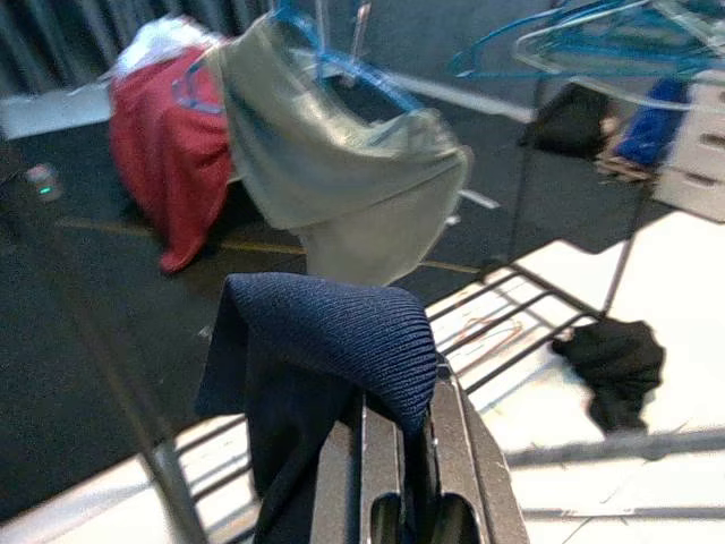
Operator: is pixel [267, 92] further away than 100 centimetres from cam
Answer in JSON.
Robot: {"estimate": false}
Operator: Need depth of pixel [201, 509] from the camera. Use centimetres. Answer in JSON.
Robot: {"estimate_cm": 84.9}
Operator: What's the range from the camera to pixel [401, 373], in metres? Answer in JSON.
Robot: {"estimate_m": 0.080}
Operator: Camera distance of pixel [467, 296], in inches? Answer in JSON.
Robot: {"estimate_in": 51.4}
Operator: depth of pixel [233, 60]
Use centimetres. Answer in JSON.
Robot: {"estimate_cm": 39.7}
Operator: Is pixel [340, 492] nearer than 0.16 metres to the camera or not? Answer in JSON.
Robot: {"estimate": true}
